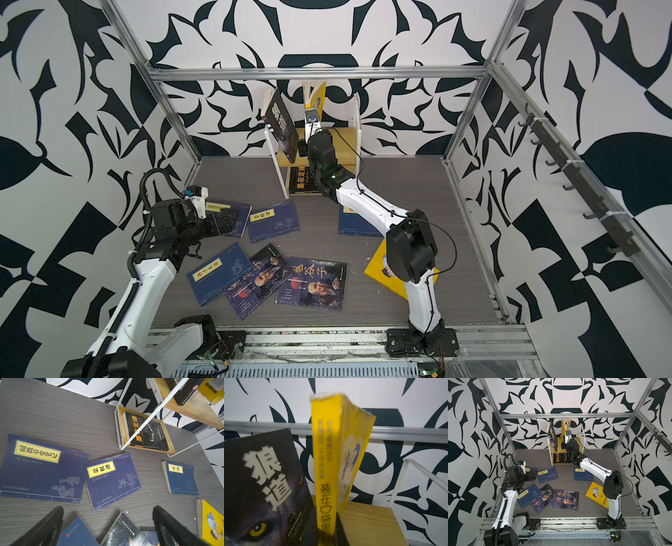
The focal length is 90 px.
In this picture, how far from the camera is the yellow title at (138, 429)?
[A] 126 mm
[B] 185 mm
[C] 270 mm
[D] 395 mm
=> [C]
From the jaws, how far left or right is the yellow title at (138, 429)?
[A] right: 93 mm
[B] left: 93 mm
=> [A]
State the up/down offset of the yellow title at (138, 429) from the gripper's pointing line in the end effector's frame.
[A] down: 36 mm
[B] up: 36 mm
=> [B]
